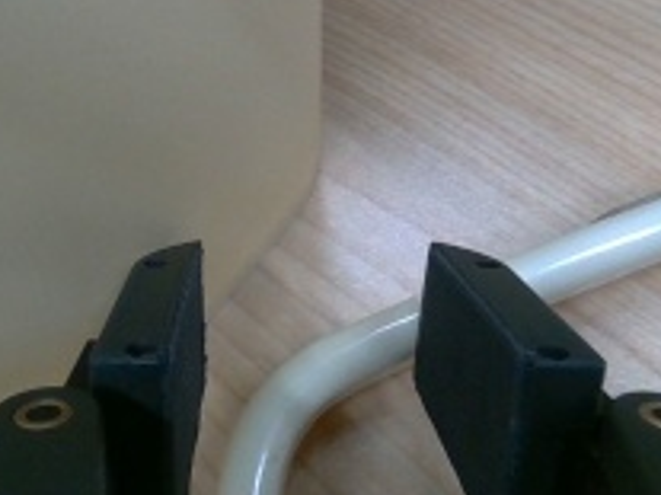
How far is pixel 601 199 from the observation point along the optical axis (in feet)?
0.456

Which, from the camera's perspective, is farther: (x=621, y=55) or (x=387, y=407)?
(x=621, y=55)

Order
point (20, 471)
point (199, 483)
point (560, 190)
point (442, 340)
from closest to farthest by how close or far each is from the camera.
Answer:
1. point (20, 471)
2. point (442, 340)
3. point (199, 483)
4. point (560, 190)

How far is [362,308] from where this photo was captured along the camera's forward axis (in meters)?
0.131

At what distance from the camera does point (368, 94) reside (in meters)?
0.152

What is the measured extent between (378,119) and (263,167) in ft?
0.124

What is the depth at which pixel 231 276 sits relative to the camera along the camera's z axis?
133 mm

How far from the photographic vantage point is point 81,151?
87mm

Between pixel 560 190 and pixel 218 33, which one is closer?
pixel 218 33

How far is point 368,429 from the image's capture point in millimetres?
121

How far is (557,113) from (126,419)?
111 mm

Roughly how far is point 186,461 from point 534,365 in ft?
0.132

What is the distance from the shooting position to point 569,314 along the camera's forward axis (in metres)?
0.129

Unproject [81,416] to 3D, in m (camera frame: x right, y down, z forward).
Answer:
(-0.025, 0.017, 0.066)

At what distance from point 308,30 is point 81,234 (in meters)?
0.051

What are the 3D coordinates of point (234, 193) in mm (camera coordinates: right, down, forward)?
(-16, -9, 116)

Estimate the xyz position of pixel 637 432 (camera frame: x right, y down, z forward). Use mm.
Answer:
(29, 18, 69)

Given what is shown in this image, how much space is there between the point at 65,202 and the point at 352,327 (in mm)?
57

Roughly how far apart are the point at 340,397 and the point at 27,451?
0.068 meters

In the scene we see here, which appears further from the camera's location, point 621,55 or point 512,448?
point 621,55

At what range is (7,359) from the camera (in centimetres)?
9.4

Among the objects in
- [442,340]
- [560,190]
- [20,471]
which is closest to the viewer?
[20,471]

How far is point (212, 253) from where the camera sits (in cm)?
12.4
